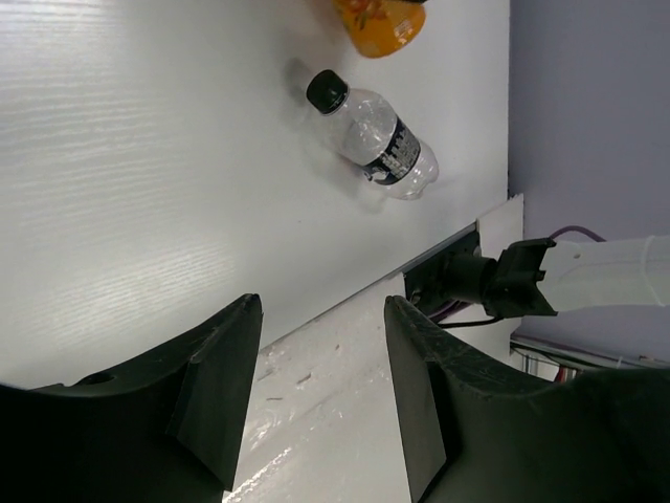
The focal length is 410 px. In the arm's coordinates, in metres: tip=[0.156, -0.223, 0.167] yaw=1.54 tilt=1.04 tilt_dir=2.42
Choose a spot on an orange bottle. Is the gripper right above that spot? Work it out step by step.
Orange bottle: at (382, 26)
Where the gripper would land: (139, 255)
Gap right in the picture ≈ 0.167 m
Gap up in the picture ≈ 0.163 m
Picture right, in the arm's axes = (cos(yaw), sin(yaw)) = (cos(1.54), sin(1.54)) = (0.031, 1.000)
Picture up, in the arm's axes = (-sin(yaw), cos(yaw)) = (-1.000, 0.031)
Move = gap right · picture right + gap up · picture up = 0.167 · (0.031, 1.000) + 0.163 · (-1.000, 0.031) = (-0.158, 0.172) m
Goal = tip + move = (0.156, -0.223) + (-0.158, 0.172) = (-0.002, -0.051) m
Distance to move = √((-0.158)² + 0.172²) = 0.234 m
Lined up (within 0.02 m)? 0.234 ≥ 0.02, so no
